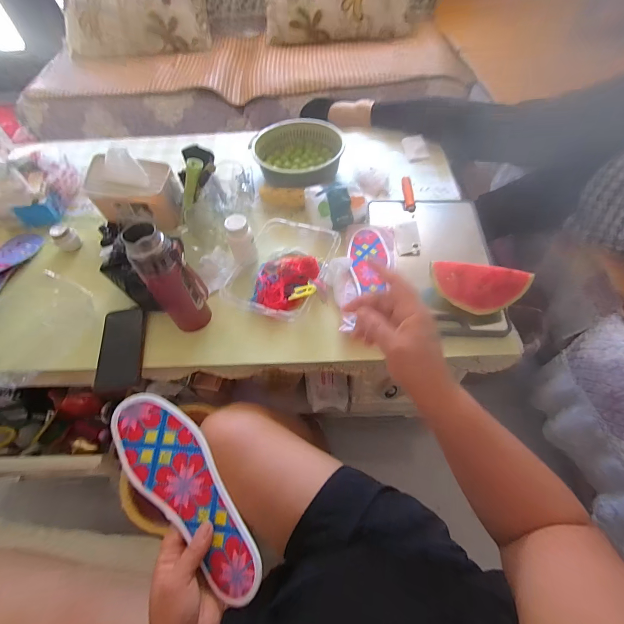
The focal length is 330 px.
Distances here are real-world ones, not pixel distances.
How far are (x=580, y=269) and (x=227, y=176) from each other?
0.94m

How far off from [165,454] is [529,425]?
0.99m

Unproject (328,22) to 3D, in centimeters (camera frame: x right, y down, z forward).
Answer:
(7.2, -127.0, 145.1)

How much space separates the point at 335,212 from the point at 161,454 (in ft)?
1.81

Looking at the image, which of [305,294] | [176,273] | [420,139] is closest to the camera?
[176,273]

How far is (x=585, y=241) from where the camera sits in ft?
2.68

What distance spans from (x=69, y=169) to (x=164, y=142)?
0.889ft

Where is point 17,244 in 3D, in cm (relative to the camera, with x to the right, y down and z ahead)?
(-67.5, -15.5, 77.0)

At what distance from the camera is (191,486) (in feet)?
1.24

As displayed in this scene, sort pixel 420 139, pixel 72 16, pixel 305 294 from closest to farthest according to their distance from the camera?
pixel 305 294 → pixel 420 139 → pixel 72 16

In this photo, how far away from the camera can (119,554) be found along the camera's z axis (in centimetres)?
64.4

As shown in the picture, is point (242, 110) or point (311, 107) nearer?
point (311, 107)

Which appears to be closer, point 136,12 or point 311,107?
point 311,107

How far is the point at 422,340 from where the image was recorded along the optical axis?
1.040 ft

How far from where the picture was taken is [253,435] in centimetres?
50.9

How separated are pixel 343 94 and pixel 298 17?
1.602ft

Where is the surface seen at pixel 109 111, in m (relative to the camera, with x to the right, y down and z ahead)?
(-0.804, -0.794, 1.329)

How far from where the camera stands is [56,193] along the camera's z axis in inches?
31.59

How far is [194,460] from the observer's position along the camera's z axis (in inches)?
15.21

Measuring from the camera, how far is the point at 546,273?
3.042 ft

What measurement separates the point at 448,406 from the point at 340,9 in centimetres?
178.6

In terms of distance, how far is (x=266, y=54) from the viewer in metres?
1.48

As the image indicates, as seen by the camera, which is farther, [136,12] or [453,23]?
[453,23]
